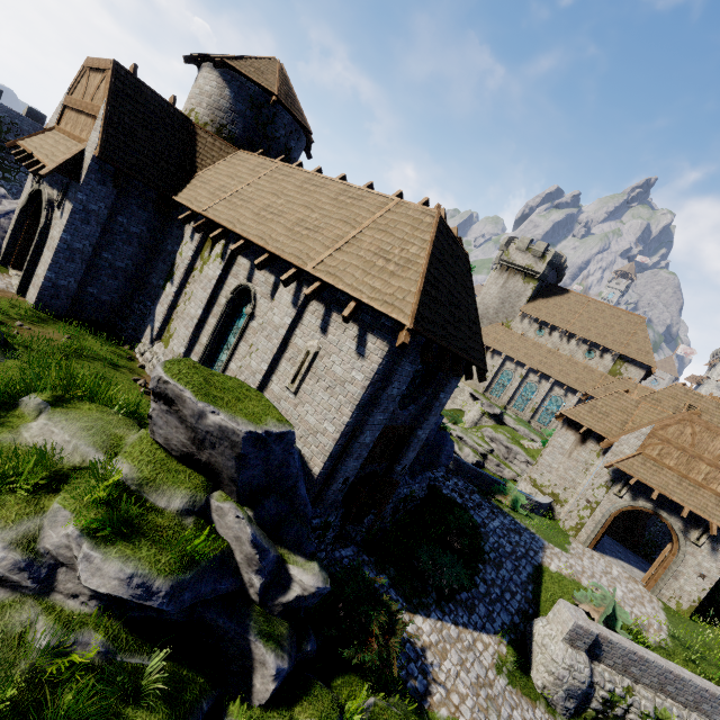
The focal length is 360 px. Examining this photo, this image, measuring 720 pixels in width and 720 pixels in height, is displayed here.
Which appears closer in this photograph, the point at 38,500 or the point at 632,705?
the point at 38,500

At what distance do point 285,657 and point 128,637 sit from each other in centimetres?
271

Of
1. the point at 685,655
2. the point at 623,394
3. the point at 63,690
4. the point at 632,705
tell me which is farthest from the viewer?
the point at 623,394

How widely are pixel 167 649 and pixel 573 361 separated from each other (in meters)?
45.5

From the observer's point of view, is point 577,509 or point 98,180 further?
point 577,509

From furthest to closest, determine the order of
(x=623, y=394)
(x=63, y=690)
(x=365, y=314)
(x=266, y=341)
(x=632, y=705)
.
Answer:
1. (x=623, y=394)
2. (x=632, y=705)
3. (x=266, y=341)
4. (x=365, y=314)
5. (x=63, y=690)

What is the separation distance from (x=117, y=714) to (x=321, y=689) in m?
3.71

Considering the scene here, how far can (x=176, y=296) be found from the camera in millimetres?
13469

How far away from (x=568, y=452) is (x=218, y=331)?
2334 cm

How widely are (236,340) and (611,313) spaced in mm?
47592

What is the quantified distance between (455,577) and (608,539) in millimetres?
18224

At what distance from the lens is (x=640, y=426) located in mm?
20984

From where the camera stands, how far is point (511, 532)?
1706 centimetres

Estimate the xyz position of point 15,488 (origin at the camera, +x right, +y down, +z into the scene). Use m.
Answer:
(-5.28, 1.97, 5.51)

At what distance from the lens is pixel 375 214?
10602mm

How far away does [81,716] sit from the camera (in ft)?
16.3

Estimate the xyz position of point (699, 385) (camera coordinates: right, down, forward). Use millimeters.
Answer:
(72372, 5401, 76812)

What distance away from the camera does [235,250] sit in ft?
36.6

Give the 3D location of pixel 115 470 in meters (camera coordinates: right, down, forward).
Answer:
(-4.33, 1.96, 6.36)

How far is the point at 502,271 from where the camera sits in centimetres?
4912

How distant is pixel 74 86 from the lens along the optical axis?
1447 cm

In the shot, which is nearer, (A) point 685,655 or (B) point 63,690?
(B) point 63,690

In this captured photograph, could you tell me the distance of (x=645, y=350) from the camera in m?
39.9
